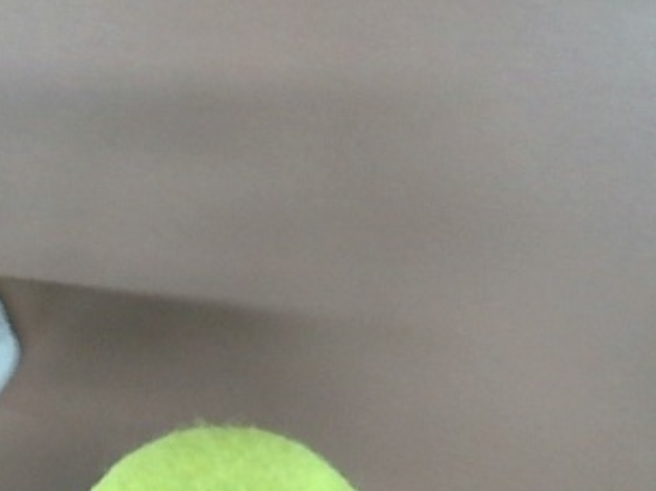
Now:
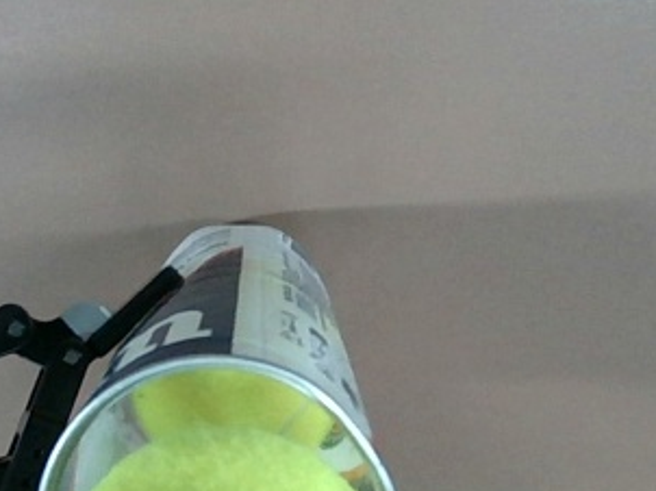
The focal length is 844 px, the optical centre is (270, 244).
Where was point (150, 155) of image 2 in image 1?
out of view
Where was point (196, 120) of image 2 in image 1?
out of view
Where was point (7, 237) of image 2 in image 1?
out of view
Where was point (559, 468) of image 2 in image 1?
out of view
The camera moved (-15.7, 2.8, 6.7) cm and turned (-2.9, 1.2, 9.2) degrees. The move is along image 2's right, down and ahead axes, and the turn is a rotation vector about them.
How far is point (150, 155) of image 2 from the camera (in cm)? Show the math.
Match in image 1: out of view, so can't triangulate
Depth ~ 37.0 cm
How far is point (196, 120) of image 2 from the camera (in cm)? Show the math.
Match in image 1: out of view, so can't triangulate
Depth ~ 36.2 cm
